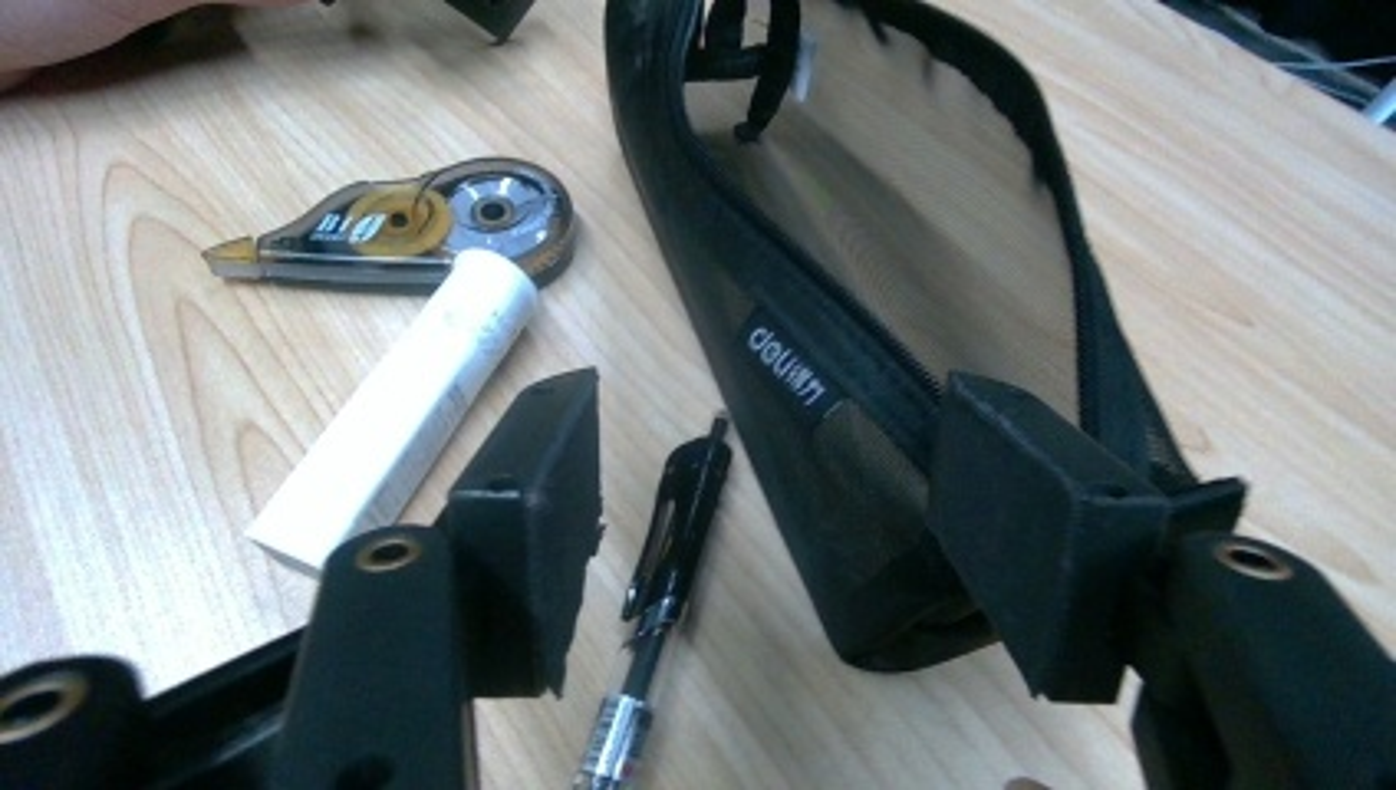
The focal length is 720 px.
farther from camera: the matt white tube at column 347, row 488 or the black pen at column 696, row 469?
the black pen
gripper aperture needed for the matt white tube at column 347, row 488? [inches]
~0.9in
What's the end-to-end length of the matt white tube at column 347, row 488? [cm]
~8.9cm
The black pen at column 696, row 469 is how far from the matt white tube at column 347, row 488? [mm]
~82mm
